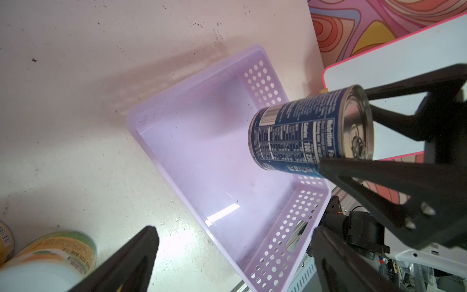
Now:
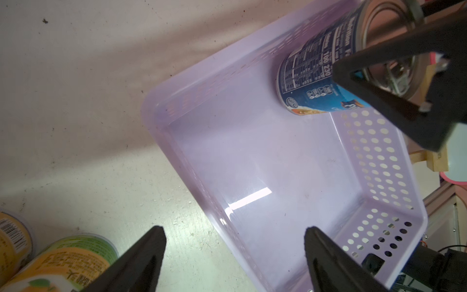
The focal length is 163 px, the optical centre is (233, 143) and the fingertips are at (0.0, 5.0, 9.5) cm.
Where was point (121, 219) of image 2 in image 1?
[99, 214]
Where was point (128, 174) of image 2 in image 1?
[105, 176]
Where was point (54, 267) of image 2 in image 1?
[49, 245]
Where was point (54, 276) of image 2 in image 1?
[52, 249]
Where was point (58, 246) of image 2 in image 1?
[44, 238]
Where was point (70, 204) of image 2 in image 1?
[51, 205]
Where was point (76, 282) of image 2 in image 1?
[70, 253]
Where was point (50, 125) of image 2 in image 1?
[37, 138]
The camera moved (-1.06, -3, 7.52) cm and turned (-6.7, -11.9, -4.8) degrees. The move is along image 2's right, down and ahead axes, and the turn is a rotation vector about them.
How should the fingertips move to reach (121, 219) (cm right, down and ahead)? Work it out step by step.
Match in image 1: (99, 214)
Lens distortion: small
Without the rotation = (99, 214) rotated by (6.7, 11.9, 4.8) degrees = (148, 177)
Disparity in y = 177 - 219 = -42 px
Pixels from centre = 177 - 143 = 34 px
Depth = (focal length · move down - pixels from centre · move ahead) / disparity = (163 · (-3) - 34 · 7.52) / (-42) = (-489 - 255.68) / (-42) = -744.68 / (-42) = 17.7 cm
Right of the camera ≈ -12.1 cm
Down from the camera ≈ 7.7 cm
From the fingertips = (right, down, depth) - fingertips = (-12.1, 7.7, 17.7) - (0.0, 5.0, 9.5) = (-12.1, 2.7, 8.2) cm
Would the fingertips close on that exact spot? no
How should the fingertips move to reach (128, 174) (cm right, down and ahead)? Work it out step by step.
Match in image 1: (105, 176)
Lens distortion: small
Without the rotation = (105, 176) rotated by (6.7, 11.9, 4.8) degrees = (153, 146)
Disparity in y = 146 - 174 = -28 px
Pixels from centre = 146 - 143 = 3 px
Depth = (focal length · move down - pixels from centre · move ahead) / disparity = (163 · (-3) - 3 · 7.52) / (-28) = (-489 - 22.56) / (-28) = -511.56 / (-28) = 18.3 cm
Right of the camera ≈ -11.8 cm
Down from the camera ≈ 3.3 cm
From the fingertips = (right, down, depth) - fingertips = (-11.8, 3.3, 18.3) - (0.0, 5.0, 9.5) = (-11.8, -1.7, 8.8) cm
Would the fingertips close on that exact spot? no
